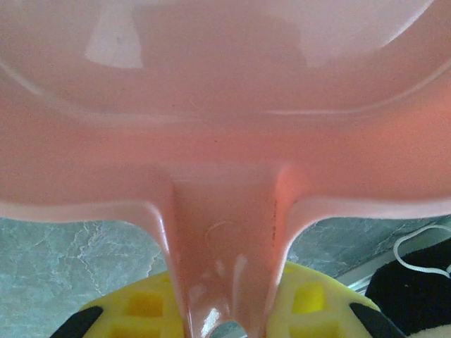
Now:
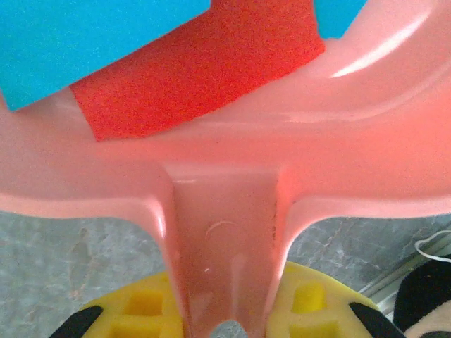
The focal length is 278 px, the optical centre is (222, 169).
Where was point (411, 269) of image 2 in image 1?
[385, 262]
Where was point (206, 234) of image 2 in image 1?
moved
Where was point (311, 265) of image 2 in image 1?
hidden
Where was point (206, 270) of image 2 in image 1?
moved
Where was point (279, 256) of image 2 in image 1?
on the gripper
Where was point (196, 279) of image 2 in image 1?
moved
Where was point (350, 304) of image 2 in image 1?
on the gripper
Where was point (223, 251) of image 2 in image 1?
moved
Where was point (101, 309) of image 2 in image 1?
on the gripper
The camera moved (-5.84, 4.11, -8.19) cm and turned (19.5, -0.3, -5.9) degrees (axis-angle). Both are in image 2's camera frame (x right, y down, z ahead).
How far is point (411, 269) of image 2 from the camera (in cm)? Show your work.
Match in image 1: (385, 262)
Lens distortion: small
With the camera's turn undone = (385, 262) rotated by (-19.5, 0.3, 5.9) degrees = (404, 409)
Disparity in y = 409 - 269 = 140 px
Pixels from centre = 409 - 169 = 240 px
Depth = (focal length · move down - pixels from centre · move ahead) / disparity = (278 · 4.11 - 240 · (-8.19)) / 140 = (1142.58 - (-1965.6)) / 140 = 3108.18 / 140 = 22.2 cm
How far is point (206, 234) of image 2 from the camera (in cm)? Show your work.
Match in image 1: it moved, so can't triangulate
Estimated depth ≈ 6.5 cm
